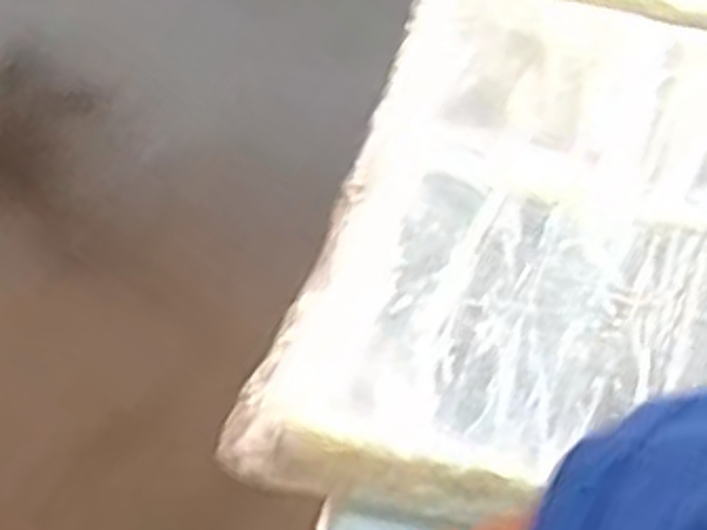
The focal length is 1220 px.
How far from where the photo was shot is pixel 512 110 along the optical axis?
865mm

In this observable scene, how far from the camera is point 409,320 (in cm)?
74.3

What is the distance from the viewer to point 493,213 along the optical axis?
0.793 metres

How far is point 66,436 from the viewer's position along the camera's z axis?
1.966 meters

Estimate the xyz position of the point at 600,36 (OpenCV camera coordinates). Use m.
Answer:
(0.188, -0.174, 0.916)

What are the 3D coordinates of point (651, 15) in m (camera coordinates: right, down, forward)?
(0.237, -0.199, 0.954)

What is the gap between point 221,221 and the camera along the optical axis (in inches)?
84.11

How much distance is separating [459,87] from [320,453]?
11.94 inches

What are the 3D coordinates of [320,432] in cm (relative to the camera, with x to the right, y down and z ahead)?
(-1.7, 9.2, 68.6)

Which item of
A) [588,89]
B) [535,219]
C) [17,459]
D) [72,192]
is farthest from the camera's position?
[72,192]

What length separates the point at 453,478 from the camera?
684 mm

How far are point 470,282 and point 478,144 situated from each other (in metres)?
0.130

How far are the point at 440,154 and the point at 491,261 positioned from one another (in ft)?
0.301

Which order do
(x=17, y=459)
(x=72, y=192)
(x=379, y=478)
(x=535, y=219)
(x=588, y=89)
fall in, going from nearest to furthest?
(x=379, y=478), (x=535, y=219), (x=588, y=89), (x=17, y=459), (x=72, y=192)

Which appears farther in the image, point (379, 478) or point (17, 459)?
point (17, 459)

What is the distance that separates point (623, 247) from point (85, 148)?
1.634m

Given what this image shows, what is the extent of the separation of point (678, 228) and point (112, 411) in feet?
4.496

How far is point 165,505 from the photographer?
2.000m

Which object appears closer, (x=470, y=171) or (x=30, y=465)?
(x=470, y=171)

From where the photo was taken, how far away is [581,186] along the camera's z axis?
83.0 cm

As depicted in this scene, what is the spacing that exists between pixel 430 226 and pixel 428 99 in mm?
107

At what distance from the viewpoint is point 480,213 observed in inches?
31.25

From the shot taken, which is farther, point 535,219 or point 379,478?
point 535,219
